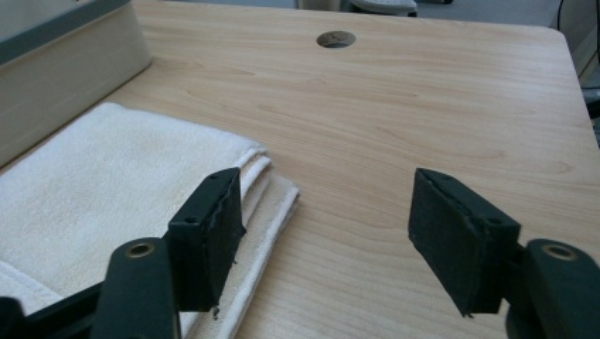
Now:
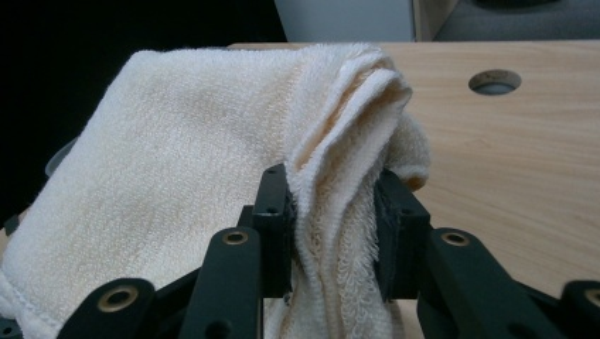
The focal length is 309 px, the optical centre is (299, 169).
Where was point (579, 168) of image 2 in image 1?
[384, 96]
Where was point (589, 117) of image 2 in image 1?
[396, 64]
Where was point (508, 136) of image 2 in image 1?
[340, 76]
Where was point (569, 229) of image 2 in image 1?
[372, 135]
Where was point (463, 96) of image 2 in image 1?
[310, 48]
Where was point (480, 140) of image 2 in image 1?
[318, 78]
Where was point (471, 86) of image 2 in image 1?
[318, 41]
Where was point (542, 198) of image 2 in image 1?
[357, 116]
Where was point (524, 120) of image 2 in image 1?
[353, 65]
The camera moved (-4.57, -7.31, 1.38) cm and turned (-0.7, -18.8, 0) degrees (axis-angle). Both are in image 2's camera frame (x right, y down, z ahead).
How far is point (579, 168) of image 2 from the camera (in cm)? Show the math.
Same point in image 1: (384, 96)
Lens distortion: small
Without the rotation = (384, 96) rotated by (0.7, 18.8, 0) degrees = (509, 79)
Parallax in y = 79 - 168 = -89 px
Pixels from centre = 79 - 169 = -90 px
Depth = (focal length · move down - pixels from centre · move ahead) / parallax = (309 · (-7.31) - (-90) · 1.38) / (-89) = (-2258.79 - (-124.2)) / (-89) = -2134.59 / (-89) = 24.0 cm
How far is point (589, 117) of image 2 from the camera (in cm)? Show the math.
Same point in image 1: (396, 64)
Lens distortion: small
Without the rotation = (396, 64) rotated by (0.7, 18.8, 0) degrees = (526, 40)
Parallax in y = 40 - 117 = -77 px
Pixels from centre = 40 - 169 = -129 px
Depth = (focal length · move down - pixels from centre · move ahead) / parallax = (309 · (-7.31) - (-129) · 1.38) / (-77) = (-2258.79 - (-178.02)) / (-77) = -2080.77 / (-77) = 27.0 cm
